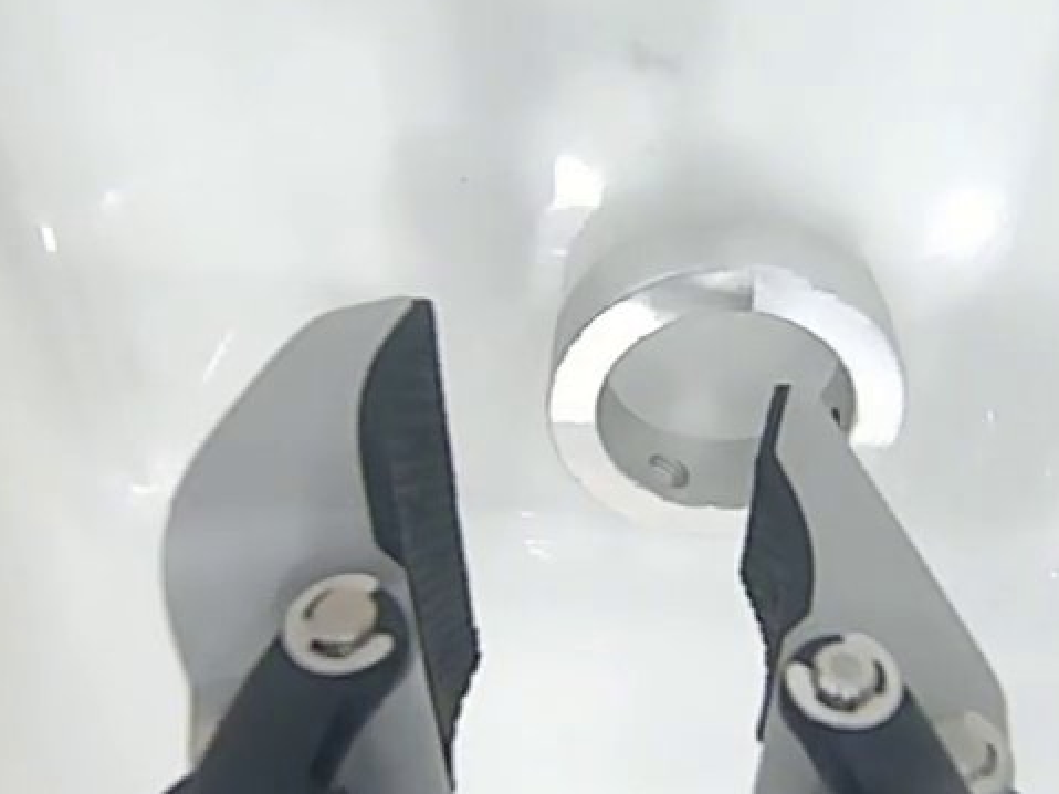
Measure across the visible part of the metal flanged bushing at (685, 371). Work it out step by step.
Real span ≈ 4.6 cm
Edge pixels: (549, 407), (889, 318)
Span in pixels = √((889 − 549)² + (407 − 318)²) = 351 px
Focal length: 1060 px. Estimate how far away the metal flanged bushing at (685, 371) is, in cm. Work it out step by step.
Distance = focal length × real span ÷ span in pixels = 1060 × 4.6 ÷ 351 = 13.9 cm
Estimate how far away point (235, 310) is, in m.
0.155
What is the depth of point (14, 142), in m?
0.139
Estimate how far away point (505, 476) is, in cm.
16.9
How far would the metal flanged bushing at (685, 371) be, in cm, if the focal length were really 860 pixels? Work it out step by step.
Distance = focal length × real span ÷ span in pixels = 860 × 4.6 ÷ 351 = 11.3 cm
